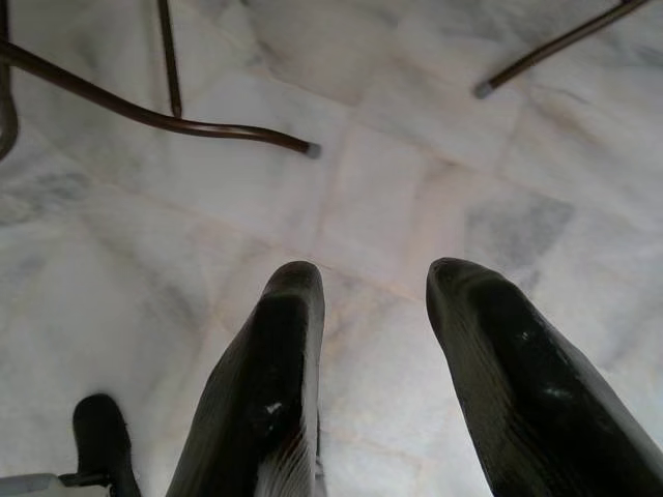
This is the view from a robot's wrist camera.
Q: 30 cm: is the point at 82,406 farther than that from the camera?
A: Yes
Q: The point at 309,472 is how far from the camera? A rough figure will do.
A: The depth is 7 cm.
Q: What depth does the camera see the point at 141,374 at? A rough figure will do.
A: The point at 141,374 sits about 63 cm away.
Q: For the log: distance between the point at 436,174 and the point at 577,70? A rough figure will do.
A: roughly 38 cm
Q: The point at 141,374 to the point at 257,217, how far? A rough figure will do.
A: Estimated: 30 cm.
